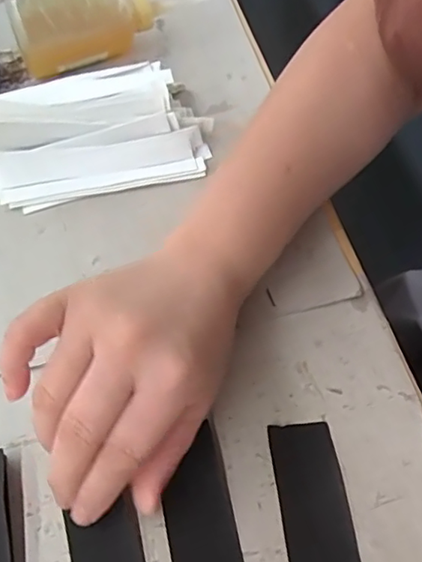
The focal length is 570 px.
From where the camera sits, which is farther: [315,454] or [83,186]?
[83,186]

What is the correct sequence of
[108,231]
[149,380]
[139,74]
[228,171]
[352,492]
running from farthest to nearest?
[139,74]
[108,231]
[228,171]
[352,492]
[149,380]

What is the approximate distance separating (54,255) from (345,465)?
23.2 centimetres

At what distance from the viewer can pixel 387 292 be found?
0.46 metres

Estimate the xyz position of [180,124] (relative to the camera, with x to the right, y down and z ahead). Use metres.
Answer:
(-0.022, -0.114, 0.421)

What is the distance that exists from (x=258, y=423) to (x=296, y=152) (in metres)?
0.15

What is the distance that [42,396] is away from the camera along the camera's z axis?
245 mm

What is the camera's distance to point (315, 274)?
353 mm

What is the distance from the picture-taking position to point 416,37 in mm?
315

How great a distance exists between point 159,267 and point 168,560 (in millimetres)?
138

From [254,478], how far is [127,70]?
0.32 metres

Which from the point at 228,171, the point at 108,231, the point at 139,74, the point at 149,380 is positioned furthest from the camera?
the point at 139,74

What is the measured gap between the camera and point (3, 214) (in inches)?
16.09

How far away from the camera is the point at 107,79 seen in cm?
43.7

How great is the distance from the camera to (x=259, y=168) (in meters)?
0.32

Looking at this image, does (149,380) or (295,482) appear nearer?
(149,380)

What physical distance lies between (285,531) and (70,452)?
106mm

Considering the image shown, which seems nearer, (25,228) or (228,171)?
(228,171)

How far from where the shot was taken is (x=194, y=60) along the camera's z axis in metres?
0.51

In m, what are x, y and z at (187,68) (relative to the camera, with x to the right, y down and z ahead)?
(-0.020, -0.182, 0.501)

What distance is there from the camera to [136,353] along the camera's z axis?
0.789 ft

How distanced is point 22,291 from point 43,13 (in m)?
0.25

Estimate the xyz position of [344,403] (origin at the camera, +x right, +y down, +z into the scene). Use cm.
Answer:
(7.1, 6.6, 29.6)
